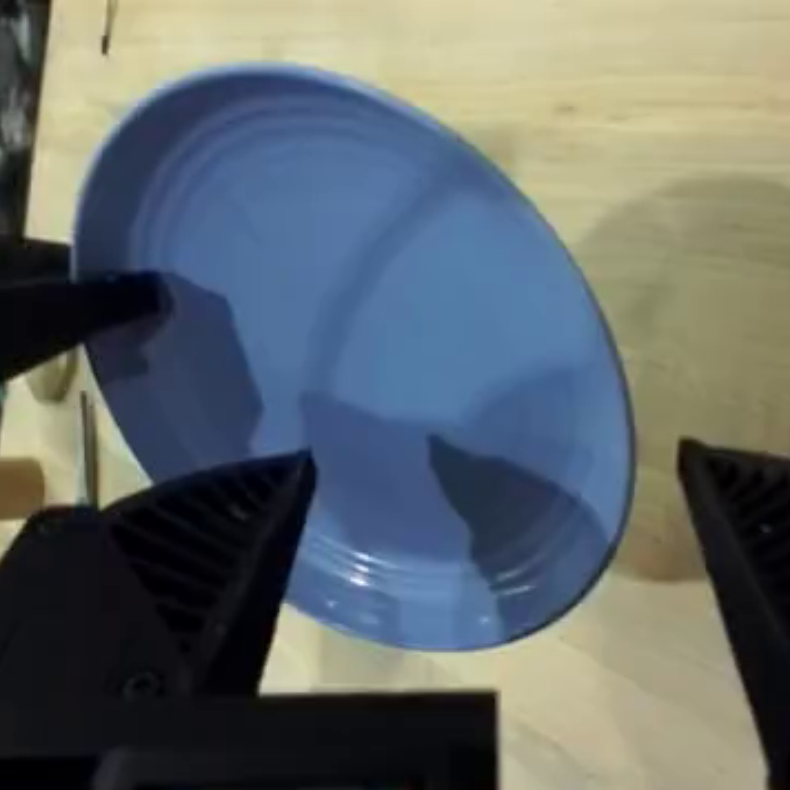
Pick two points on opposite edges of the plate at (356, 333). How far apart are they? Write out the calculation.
Real size ~ 16.5 cm
Opposite edges: (112, 131), (600, 571)
Size in the image = sqrt((600 - 112)**2 + (571 - 131)**2) = 657 px
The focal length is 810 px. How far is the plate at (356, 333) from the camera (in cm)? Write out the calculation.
Distance from the camera = focal length * real size / size in the image = 810 * 16.5 / 657 = 20.3 cm
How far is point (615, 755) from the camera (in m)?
0.357
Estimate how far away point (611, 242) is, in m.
0.361
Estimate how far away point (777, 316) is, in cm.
31.2
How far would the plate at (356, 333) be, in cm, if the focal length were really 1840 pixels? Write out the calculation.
Distance from the camera = focal length * real size / size in the image = 1840 * 16.5 / 657 = 46.2 cm
